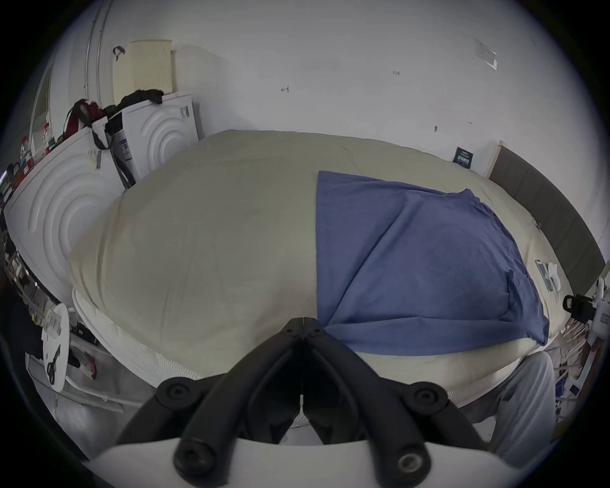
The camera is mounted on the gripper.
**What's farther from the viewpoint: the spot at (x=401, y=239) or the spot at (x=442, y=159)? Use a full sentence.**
Measured from the camera, the farther of the spot at (x=401, y=239) and the spot at (x=442, y=159) is the spot at (x=442, y=159).

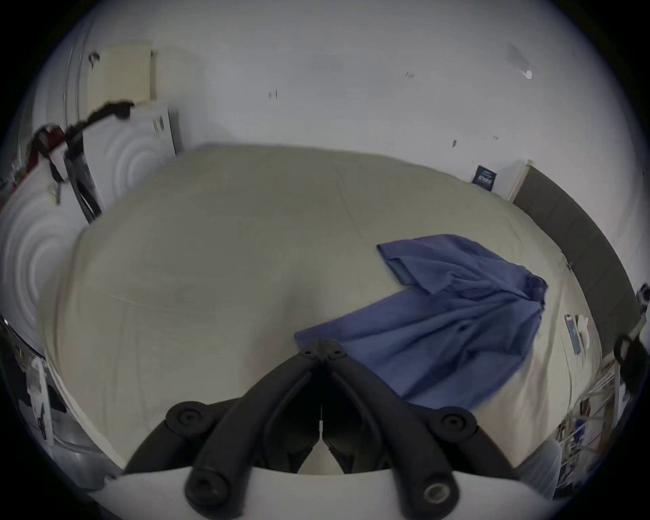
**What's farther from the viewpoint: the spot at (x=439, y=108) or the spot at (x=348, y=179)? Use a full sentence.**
Measured from the camera, the farther of the spot at (x=439, y=108) and the spot at (x=348, y=179) is the spot at (x=439, y=108).

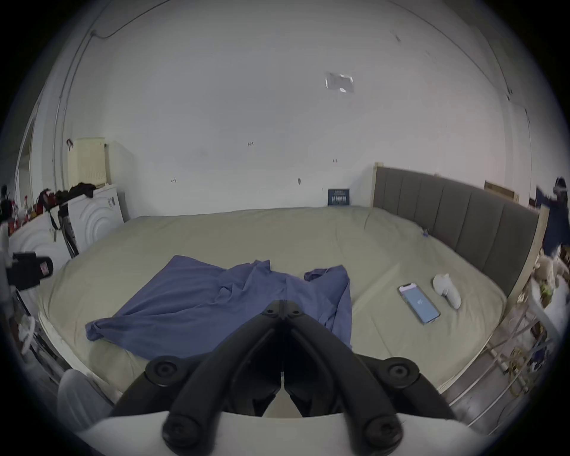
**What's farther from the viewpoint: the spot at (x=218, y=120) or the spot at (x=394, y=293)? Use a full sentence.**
Measured from the camera, the farther of the spot at (x=218, y=120) and the spot at (x=394, y=293) is the spot at (x=218, y=120).

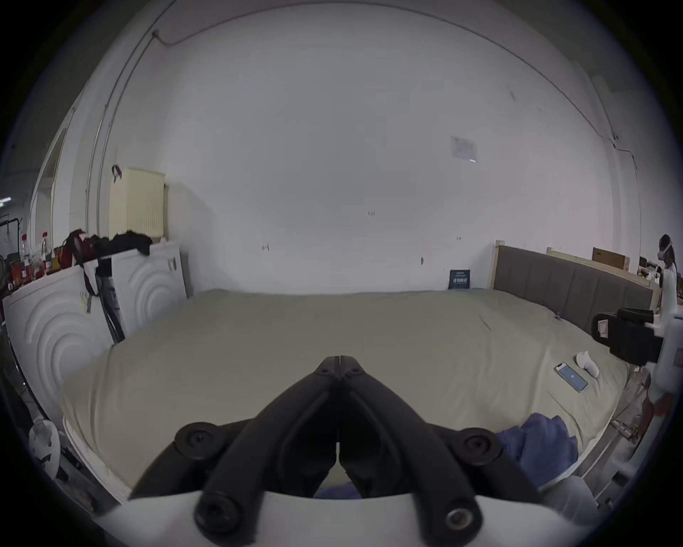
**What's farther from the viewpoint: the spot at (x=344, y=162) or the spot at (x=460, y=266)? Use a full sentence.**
Measured from the camera, the farther of the spot at (x=344, y=162) and the spot at (x=460, y=266) is the spot at (x=460, y=266).

